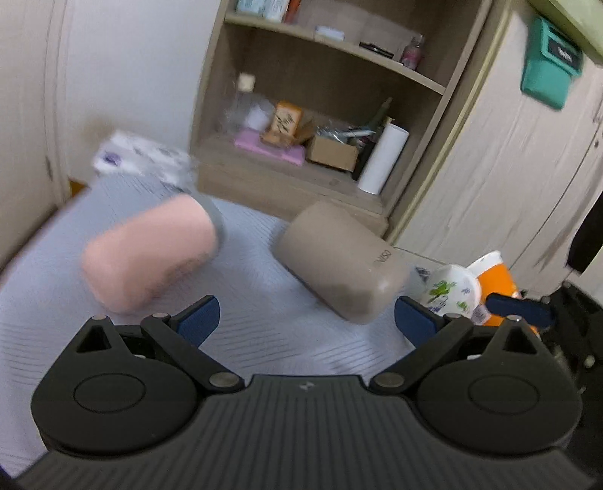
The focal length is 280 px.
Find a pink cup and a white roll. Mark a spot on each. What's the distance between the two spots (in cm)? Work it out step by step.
Pink cup: pixel (151, 256), depth: about 17.2 cm
White roll: pixel (383, 158), depth: about 63.0 cm
Difference across the image: about 34.6 cm
Depth difference = 63.0 - 17.2 = 45.8 cm
Total distance = sqrt(difference across the image^2 + depth difference^2) = sqrt(34.6^2 + 45.8^2) = 57.4 cm
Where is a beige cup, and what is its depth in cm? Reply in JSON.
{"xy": [339, 264], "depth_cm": 22.5}
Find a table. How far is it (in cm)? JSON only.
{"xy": [264, 339], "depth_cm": 20.9}
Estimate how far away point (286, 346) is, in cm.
21.2
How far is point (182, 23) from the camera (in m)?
0.671
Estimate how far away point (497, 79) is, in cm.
37.4
